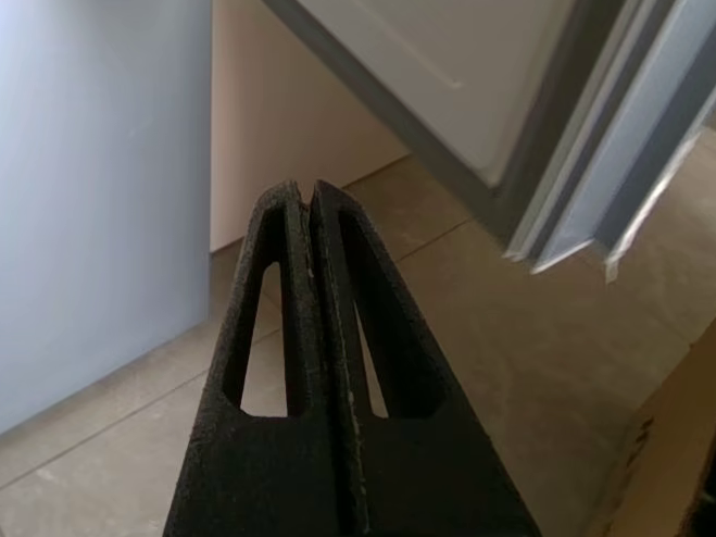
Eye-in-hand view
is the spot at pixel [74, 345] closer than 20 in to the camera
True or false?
False
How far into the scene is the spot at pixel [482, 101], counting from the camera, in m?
About 0.384 m
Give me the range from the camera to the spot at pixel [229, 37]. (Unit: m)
About 0.988 m
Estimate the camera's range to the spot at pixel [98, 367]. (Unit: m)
About 1.147 m
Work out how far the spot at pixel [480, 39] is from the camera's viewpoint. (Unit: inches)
About 14.6 in
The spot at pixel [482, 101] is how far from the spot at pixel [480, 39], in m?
About 0.032 m
